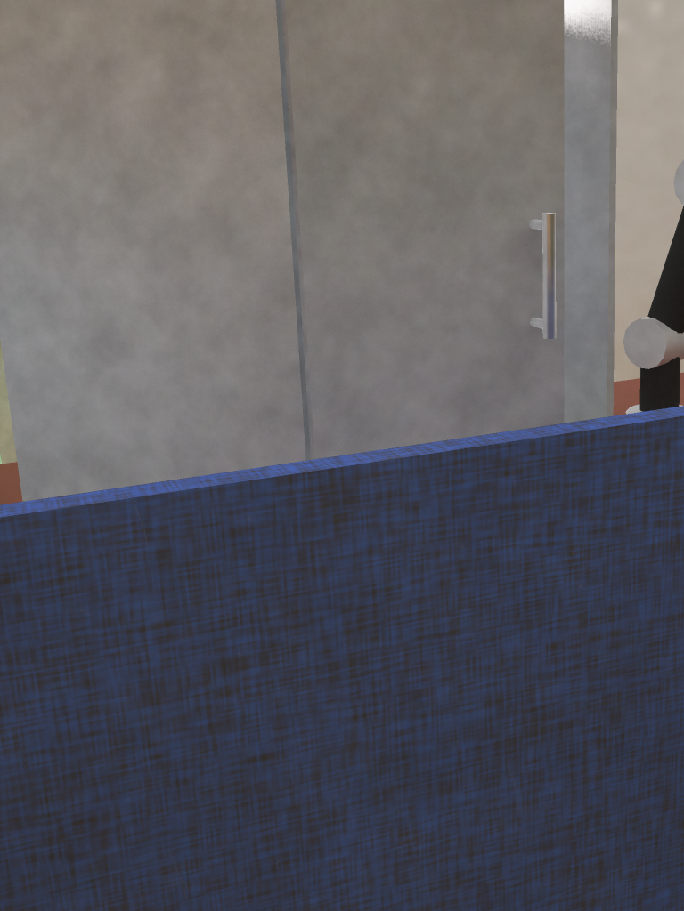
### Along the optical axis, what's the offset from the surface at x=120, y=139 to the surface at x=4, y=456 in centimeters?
311.7

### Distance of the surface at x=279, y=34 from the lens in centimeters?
83.7

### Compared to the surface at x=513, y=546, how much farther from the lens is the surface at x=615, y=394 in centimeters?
110.0

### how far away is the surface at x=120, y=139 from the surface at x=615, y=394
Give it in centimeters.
100.4

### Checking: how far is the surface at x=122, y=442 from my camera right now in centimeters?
98.0

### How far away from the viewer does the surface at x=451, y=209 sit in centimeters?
89.8

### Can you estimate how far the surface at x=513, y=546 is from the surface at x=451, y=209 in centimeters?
40.5

